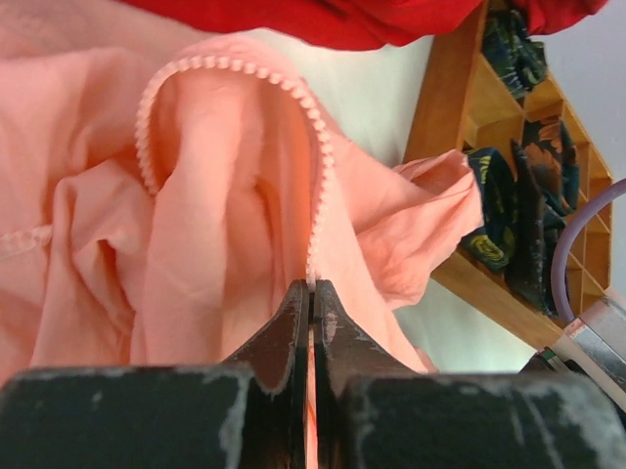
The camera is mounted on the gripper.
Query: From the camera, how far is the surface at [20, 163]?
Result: 0.111 metres
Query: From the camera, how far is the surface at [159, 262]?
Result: 0.126 metres
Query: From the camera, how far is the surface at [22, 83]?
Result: 0.108 metres
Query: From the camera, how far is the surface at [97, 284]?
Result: 0.130 metres
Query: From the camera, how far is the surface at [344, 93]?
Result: 0.301 metres
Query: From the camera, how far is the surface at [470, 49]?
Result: 0.337 metres
